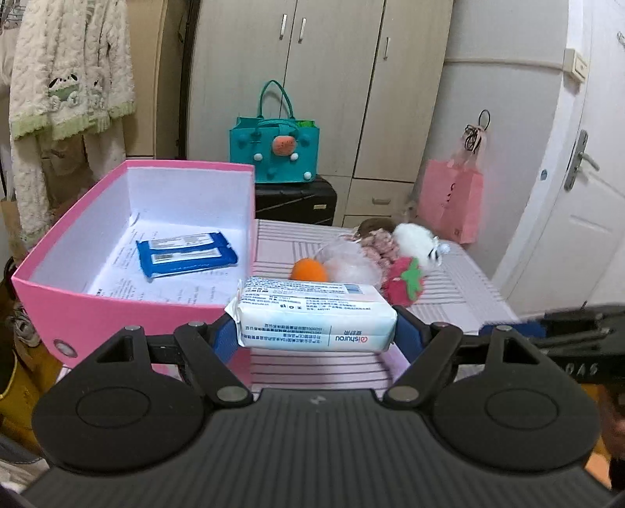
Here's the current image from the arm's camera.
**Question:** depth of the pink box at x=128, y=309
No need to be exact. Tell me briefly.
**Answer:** It's roughly 154 mm from the lens.

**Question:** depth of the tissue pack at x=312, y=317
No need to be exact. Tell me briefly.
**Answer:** It's roughly 127 mm from the lens.

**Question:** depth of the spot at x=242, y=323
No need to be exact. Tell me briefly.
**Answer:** It's roughly 126 mm from the lens.

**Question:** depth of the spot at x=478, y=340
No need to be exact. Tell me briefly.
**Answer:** It's roughly 89 mm from the lens.

